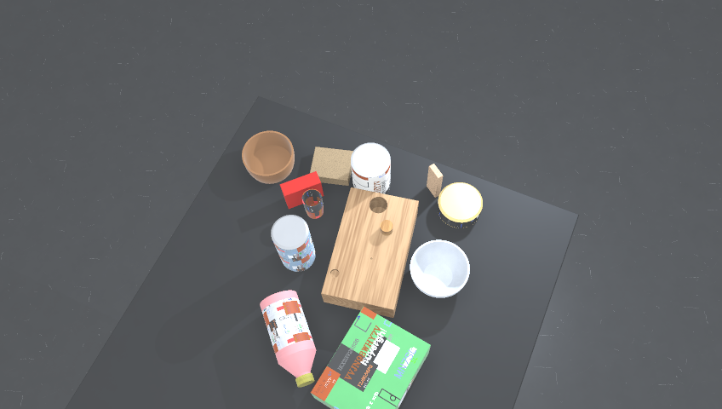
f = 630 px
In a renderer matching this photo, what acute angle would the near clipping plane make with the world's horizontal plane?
~25 deg
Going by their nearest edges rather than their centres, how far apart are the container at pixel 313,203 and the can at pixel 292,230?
~1.8 inches
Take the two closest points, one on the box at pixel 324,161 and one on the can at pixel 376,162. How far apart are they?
~0.4 inches
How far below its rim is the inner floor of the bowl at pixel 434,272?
~1.7 inches
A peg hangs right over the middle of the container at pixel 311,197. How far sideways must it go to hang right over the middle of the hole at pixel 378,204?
~5.0 inches
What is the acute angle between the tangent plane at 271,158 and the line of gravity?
~90 deg
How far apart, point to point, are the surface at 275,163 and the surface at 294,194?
~4.7 inches
